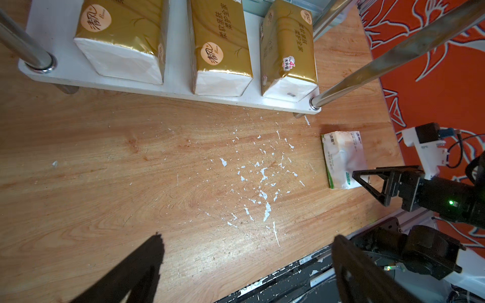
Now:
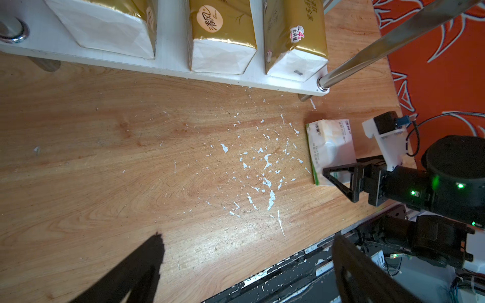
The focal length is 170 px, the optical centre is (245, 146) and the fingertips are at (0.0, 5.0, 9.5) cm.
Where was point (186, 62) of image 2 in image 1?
[190, 86]
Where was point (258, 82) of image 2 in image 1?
[254, 102]
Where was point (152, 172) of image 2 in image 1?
[157, 185]
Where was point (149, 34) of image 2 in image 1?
[159, 66]
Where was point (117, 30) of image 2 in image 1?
[133, 64]
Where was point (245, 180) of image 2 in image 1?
[243, 192]
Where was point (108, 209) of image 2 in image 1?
[115, 218]
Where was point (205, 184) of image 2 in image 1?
[205, 196]
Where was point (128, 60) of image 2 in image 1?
[140, 85]
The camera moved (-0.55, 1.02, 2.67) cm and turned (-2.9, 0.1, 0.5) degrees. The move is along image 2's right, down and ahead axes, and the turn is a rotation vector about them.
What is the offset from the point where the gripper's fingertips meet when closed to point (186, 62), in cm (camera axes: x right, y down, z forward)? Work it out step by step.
In image 1: (190, 86)
Lens distortion: small, but non-square pixels can throw off triangulation
Depth by eye ≈ 25.8 cm
Right of the camera ≈ -9.0 cm
Down from the camera ≈ -11.9 cm
From the fingertips = (right, down, depth) - fingertips = (-9.0, -11.9, 25.8) - (0.0, 5.0, 9.5) = (-9.0, -16.9, 16.3) cm
Would closing now pinch that exact spot? no
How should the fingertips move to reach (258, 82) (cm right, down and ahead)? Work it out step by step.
In image 1: (254, 102)
Lens distortion: small, but non-square pixels can throw off triangulation
Depth by eye ≈ 30.1 cm
Right of the camera ≈ 2.3 cm
Down from the camera ≈ -10.7 cm
From the fingertips = (right, down, depth) - fingertips = (2.3, -10.7, 30.1) - (0.0, 5.0, 9.5) = (2.3, -15.7, 20.6) cm
Would closing now pinch that exact spot? no
